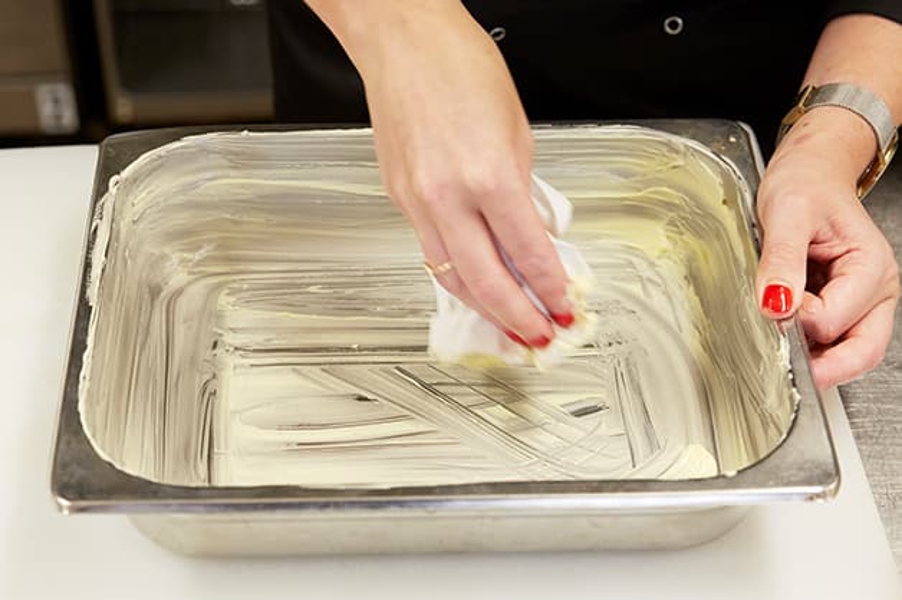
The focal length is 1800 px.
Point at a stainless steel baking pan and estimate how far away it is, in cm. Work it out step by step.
Location: (345, 373)
Endpoints: (75, 345), (805, 368)
Apparent size = sqrt((805 - 75)^2 + (368 - 345)^2) = 730 px
Real size ≈ 32.5 cm
Depth = focal length * real size / apparent size = 1800 * 32.5 / 730 = 80.1 cm
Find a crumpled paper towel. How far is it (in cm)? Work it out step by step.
Location: (491, 342)
Endpoints: (460, 363), (575, 247)
Apparent size = sqrt((575 - 460)^2 + (363 - 247)^2) = 163 px
Real size ≈ 7.0 cm
Depth = focal length * real size / apparent size = 1800 * 7.0 / 163 = 77.3 cm
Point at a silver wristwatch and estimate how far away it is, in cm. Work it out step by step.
Location: (859, 108)
Endpoints: (805, 86), (892, 154)
Apparent size = sqrt((892 - 805)^2 + (154 - 86)^2) = 110 px
Real size ≈ 5.0 cm
Depth = focal length * real size / apparent size = 1800 * 5.0 / 110 = 81.8 cm
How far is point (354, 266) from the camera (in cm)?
86.2
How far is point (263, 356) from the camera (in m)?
0.82
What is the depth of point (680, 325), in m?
0.84
